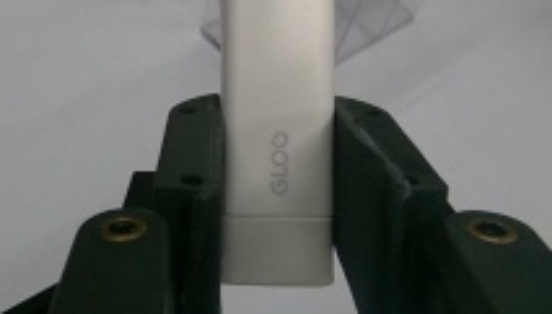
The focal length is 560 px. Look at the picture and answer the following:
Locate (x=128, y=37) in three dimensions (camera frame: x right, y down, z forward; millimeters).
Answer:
(-75, -60, 278)

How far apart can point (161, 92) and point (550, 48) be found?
25.6 centimetres

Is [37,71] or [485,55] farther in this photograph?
[485,55]

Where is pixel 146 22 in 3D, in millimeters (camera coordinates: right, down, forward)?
(-68, -70, 288)

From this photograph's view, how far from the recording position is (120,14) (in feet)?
0.940

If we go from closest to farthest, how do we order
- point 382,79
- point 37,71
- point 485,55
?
point 37,71
point 382,79
point 485,55

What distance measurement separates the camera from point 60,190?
0.217 m

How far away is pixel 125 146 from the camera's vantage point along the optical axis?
237mm

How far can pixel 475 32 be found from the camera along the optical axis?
1.177ft

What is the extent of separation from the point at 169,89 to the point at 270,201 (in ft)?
0.582

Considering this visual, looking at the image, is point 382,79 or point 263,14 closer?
point 263,14

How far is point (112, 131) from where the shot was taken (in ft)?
0.789

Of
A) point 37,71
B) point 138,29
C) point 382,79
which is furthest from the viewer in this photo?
point 382,79

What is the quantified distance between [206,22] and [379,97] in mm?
98

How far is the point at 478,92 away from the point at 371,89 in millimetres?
67

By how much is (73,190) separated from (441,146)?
0.583 ft

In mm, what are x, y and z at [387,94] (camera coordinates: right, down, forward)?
(58, -33, 301)

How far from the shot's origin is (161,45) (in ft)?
0.920

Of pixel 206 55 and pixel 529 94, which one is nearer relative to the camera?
pixel 206 55

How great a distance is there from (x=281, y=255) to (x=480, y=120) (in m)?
0.238

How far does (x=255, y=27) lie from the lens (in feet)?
0.291

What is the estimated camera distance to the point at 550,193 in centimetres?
28.9

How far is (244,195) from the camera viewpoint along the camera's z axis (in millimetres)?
99
